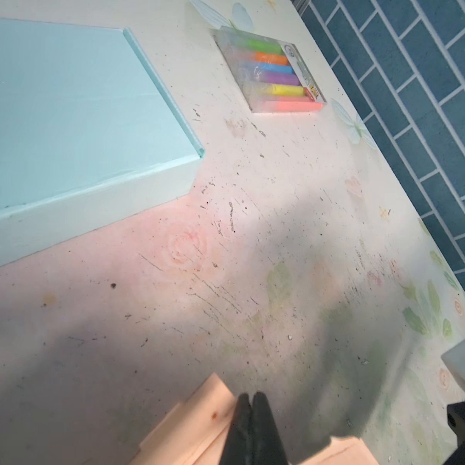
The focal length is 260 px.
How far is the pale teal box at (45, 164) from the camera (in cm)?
14.5
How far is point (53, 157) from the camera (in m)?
0.134
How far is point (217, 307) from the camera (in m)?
0.202
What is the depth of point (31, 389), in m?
0.132
